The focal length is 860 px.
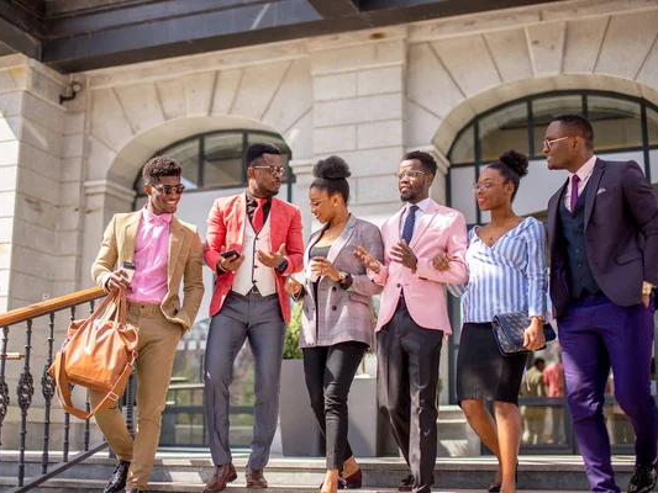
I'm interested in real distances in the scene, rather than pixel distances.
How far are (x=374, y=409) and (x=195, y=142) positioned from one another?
4.79 meters

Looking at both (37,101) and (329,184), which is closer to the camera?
(329,184)

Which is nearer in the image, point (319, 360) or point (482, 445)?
point (319, 360)

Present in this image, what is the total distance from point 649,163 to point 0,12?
689cm

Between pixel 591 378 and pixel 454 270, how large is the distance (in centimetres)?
94

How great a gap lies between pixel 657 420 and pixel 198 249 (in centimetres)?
279

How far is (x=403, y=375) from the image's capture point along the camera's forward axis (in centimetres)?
474

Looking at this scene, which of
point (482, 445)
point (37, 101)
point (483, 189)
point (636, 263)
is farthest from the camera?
point (37, 101)

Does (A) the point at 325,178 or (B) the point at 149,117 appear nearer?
(A) the point at 325,178

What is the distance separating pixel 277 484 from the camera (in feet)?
17.8

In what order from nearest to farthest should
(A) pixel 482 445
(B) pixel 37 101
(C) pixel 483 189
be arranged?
(C) pixel 483 189, (A) pixel 482 445, (B) pixel 37 101

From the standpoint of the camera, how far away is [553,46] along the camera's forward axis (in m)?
8.52

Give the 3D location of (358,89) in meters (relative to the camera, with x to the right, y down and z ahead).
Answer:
(0.31, -1.63, 8.93)

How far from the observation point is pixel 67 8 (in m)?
9.61

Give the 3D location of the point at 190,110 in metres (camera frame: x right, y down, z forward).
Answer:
(-1.59, -1.57, 9.86)

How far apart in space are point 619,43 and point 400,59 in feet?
6.97

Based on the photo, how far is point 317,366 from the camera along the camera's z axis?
4910 mm

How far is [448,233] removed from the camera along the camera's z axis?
4878mm

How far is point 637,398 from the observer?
162 inches

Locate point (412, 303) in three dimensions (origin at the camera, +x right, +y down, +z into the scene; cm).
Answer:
(46, 32, 472)

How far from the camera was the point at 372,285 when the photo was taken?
4.91m

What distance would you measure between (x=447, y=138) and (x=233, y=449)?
13.2ft

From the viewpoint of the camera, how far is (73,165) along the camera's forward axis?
1015 cm
